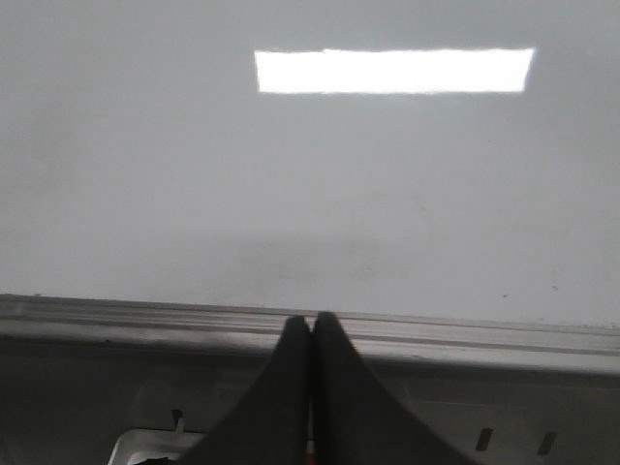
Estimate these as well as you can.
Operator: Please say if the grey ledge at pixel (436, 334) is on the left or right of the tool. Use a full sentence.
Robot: In the photo, the grey ledge at pixel (436, 334) is found to the right of the gripper.
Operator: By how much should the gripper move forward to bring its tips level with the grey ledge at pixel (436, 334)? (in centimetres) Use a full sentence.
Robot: For the fingertips to be even with the grey ledge at pixel (436, 334), the arm must advance 7.4 centimetres.
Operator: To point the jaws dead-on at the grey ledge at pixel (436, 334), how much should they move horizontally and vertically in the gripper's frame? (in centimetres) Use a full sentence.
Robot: It's 5.3 centimetres right and 4.5 centimetres down in the gripper's frame.
